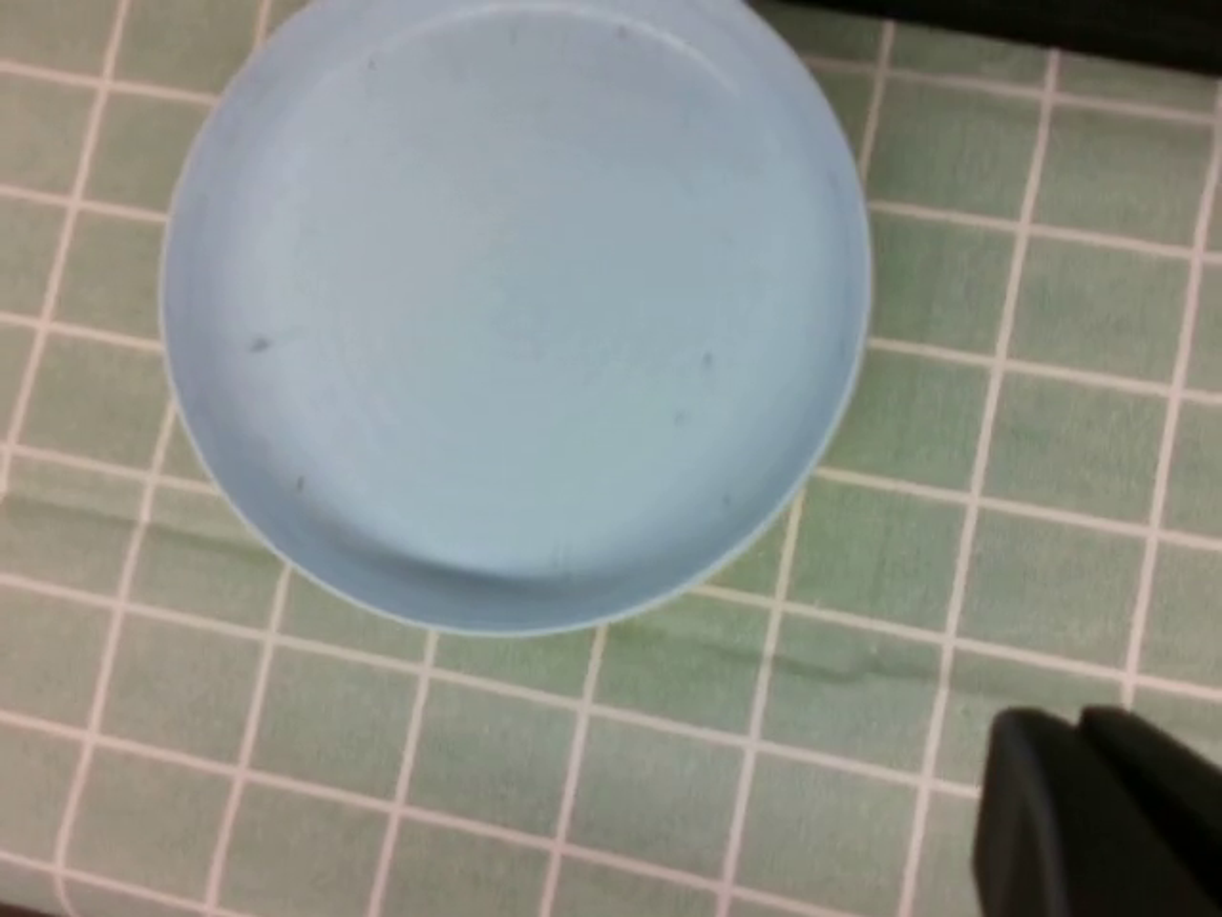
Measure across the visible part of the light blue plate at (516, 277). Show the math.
Real size: about 21.3 cm
Edge pixels: (163, 317), (867, 317)
Size in pixels = 867 - 163 = 704 px
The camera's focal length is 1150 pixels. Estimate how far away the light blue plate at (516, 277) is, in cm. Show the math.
Depth = focal length * real size / size in pixels = 1150 * 21.3 / 704 = 34.8 cm
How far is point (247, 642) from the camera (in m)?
0.381
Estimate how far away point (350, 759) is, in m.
0.374
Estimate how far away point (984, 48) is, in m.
0.373
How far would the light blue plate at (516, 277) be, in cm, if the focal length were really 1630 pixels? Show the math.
Depth = focal length * real size / size in pixels = 1630 * 21.3 / 704 = 49.3 cm
